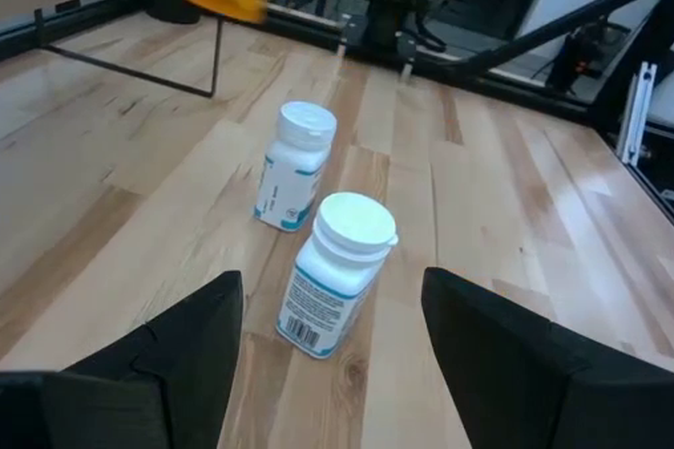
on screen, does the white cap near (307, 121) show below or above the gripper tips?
In the picture, the white cap near (307, 121) is above the gripper tips.

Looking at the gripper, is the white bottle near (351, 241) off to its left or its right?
That's right.

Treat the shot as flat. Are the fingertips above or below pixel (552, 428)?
In the shot, the fingertips are above pixel (552, 428).

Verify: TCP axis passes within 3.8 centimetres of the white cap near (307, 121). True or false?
true

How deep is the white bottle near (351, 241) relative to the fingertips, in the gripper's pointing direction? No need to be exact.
Close to 8 centimetres.

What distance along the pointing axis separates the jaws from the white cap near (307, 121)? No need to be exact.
I'd say 19 centimetres.

